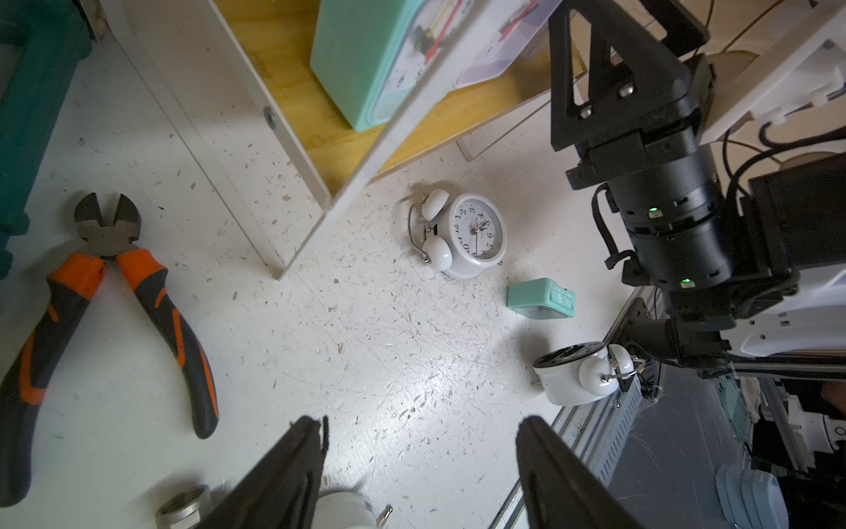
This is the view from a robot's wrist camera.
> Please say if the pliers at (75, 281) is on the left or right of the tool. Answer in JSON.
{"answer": "left"}
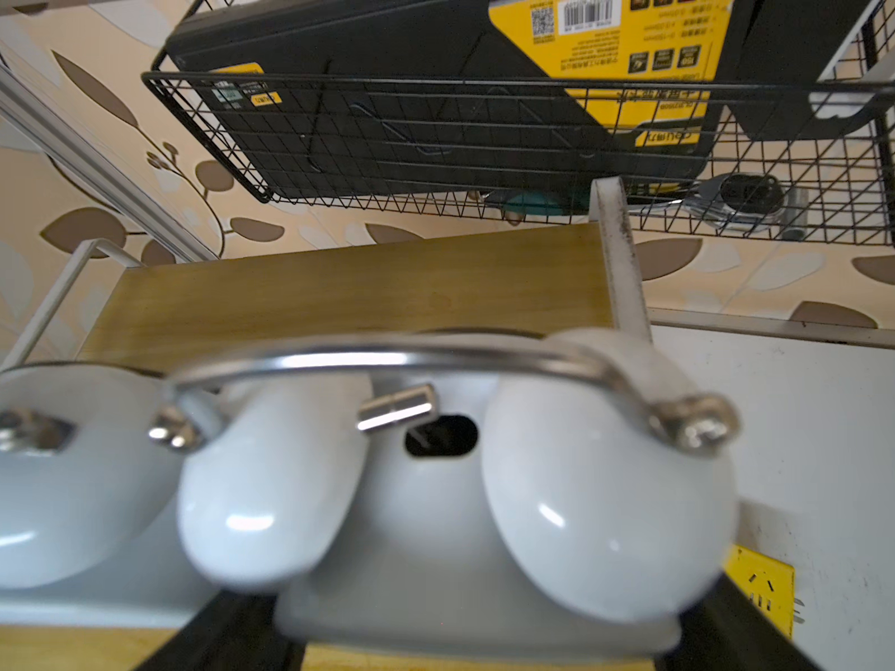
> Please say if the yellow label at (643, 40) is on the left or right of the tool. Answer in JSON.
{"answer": "right"}
